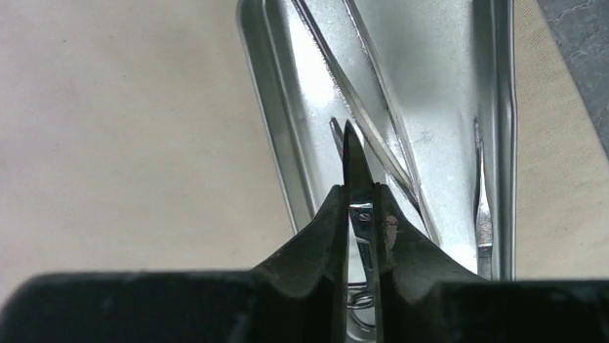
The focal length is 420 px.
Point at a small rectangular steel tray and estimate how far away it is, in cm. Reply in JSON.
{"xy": [425, 1], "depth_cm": 15.6}
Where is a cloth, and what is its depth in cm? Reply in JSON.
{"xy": [111, 175], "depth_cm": 19.9}
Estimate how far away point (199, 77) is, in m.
0.174
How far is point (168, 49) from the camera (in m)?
0.170
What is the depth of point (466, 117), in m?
0.176
